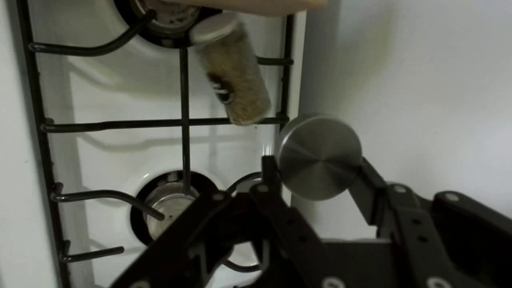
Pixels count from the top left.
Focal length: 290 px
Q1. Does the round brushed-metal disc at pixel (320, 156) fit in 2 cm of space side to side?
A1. No

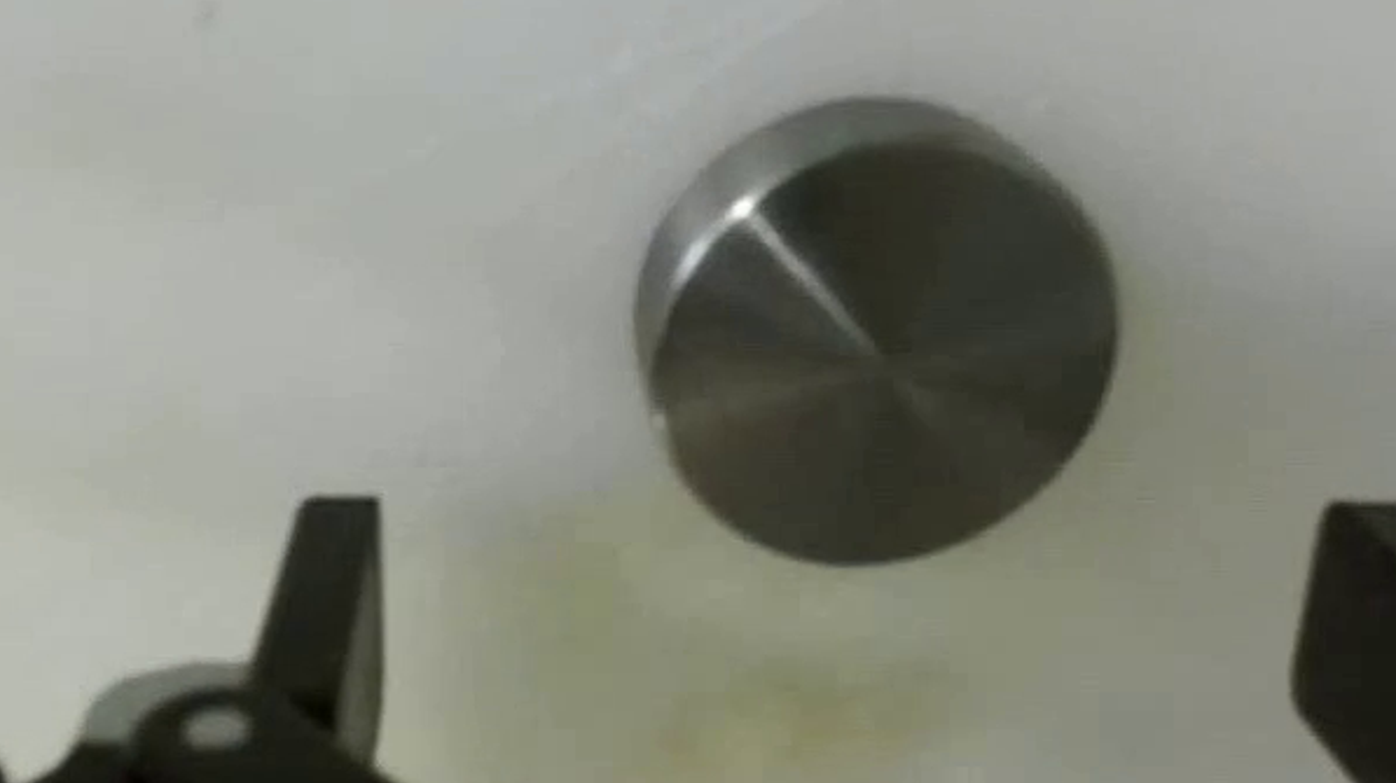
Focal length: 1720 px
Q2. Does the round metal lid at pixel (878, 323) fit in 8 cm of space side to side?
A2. Yes

